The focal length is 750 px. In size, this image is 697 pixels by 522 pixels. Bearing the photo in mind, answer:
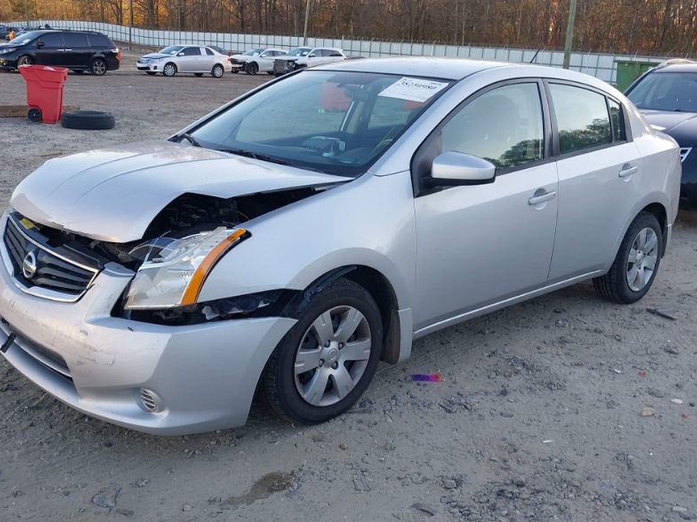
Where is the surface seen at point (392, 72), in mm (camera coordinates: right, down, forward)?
(266, -1127, 4449)

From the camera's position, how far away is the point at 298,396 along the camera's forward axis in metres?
3.41

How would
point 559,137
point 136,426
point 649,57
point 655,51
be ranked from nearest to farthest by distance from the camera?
point 136,426, point 559,137, point 649,57, point 655,51

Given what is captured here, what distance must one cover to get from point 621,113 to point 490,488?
3.26m

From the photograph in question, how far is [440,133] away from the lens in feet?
12.9

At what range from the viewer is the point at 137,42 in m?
70.2

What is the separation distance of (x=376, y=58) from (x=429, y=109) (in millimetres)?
1183

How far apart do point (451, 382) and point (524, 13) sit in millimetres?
58559

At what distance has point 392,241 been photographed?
361 cm

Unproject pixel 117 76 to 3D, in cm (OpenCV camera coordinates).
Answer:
(-969, -776, 3134)

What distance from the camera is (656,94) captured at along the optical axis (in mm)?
9236

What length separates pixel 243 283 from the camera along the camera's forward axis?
3071 mm

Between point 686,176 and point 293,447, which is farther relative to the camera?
point 686,176

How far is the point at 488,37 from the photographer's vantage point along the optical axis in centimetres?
6134

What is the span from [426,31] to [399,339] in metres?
67.6

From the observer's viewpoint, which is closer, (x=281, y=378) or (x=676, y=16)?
(x=281, y=378)

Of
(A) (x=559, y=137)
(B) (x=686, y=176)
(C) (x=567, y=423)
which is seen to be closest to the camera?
(C) (x=567, y=423)

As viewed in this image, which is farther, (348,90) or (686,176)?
(686,176)

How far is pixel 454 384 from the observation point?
13.6ft

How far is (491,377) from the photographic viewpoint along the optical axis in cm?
425

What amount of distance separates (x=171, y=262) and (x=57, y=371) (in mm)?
706

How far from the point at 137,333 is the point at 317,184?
3.54 ft

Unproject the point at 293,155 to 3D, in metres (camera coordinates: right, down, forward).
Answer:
(-0.30, -0.57, 4.04)
